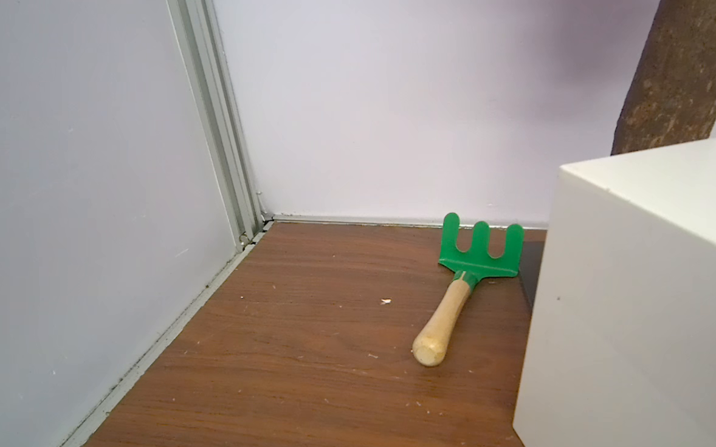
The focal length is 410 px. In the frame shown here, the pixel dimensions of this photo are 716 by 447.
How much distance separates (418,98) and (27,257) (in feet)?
1.223

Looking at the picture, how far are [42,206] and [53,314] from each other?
0.073 metres

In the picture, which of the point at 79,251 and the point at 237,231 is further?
the point at 237,231

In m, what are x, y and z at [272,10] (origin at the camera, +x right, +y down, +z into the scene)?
(-0.089, -0.205, 0.480)

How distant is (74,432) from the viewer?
28.9cm

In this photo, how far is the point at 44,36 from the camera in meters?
0.331

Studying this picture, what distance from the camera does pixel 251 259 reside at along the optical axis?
17.12 inches

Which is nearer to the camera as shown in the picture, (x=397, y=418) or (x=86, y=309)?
(x=397, y=418)

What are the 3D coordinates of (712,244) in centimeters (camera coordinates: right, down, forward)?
(9.7, 0.5, 10.7)

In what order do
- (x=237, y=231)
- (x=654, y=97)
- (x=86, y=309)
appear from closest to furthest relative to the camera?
1. (x=654, y=97)
2. (x=86, y=309)
3. (x=237, y=231)

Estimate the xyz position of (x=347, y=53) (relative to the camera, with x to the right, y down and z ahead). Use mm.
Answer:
(-10, -165, 475)

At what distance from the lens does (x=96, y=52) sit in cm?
37.3

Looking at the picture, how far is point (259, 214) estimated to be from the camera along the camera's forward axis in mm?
553

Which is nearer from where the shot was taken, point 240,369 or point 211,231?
point 240,369

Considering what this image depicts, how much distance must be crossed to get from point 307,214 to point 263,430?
33.1 cm

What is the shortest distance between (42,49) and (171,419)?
0.265 meters

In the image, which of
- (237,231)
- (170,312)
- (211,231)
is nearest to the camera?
(170,312)

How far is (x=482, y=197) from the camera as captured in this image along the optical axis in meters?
0.481

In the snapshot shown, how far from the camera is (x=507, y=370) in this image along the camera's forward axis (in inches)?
10.28

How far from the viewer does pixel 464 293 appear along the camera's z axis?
31.6 centimetres

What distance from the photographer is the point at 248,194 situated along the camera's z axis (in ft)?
1.784

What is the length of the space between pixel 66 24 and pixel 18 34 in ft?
0.142

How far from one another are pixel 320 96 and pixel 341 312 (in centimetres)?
26.2
